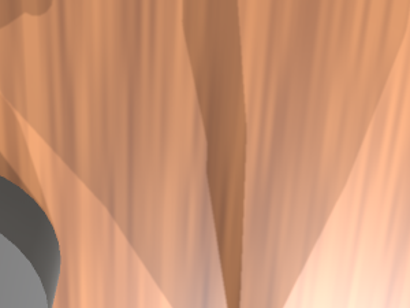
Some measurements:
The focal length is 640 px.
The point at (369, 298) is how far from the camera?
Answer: approx. 0.118 meters
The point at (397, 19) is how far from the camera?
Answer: approx. 0.097 meters
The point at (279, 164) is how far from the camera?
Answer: approx. 0.106 meters
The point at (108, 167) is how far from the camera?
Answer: approx. 0.103 meters
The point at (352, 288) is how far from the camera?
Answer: approx. 0.117 meters
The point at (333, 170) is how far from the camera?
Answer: approx. 0.107 meters
